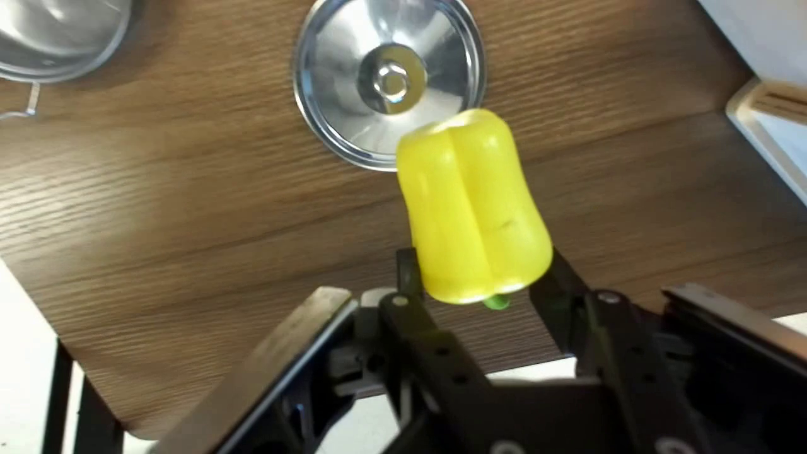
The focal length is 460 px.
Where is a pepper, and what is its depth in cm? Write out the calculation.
Location: (473, 205)
Edge pixels: (435, 122), (500, 294)
Apparent size = sqrt((500 - 435)^2 + (294 - 122)^2) = 184 px
True size ≈ 6.1 cm
Distance from the camera = focal length * true size / apparent size = 460 * 6.1 / 184 = 15.2 cm
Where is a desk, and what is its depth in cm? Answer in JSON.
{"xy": [208, 215], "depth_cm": 27.6}
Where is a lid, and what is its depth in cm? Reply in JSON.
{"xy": [390, 81], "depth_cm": 24.1}
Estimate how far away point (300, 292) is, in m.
0.304
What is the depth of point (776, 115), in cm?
23.2
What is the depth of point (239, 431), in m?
0.080
